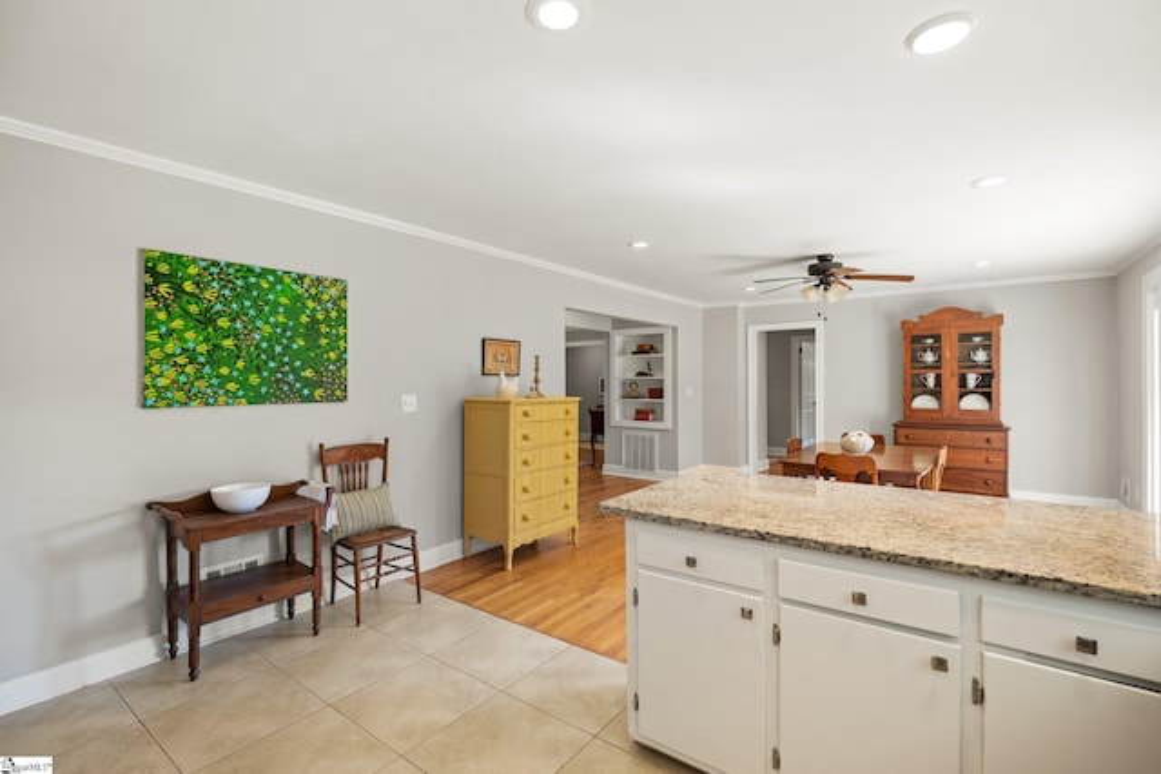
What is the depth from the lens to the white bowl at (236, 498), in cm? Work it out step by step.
Edges: (209, 494), (271, 489)
Physical size across the view ≈ 29.6 cm
Size in pixels = √((271 - 209)² + (494 - 489)²) = 62 px
Focal length ≈ 550 px
Distance = focal length × physical size / size in pixels = 550 × 29.6 / 62 = 262.6 cm
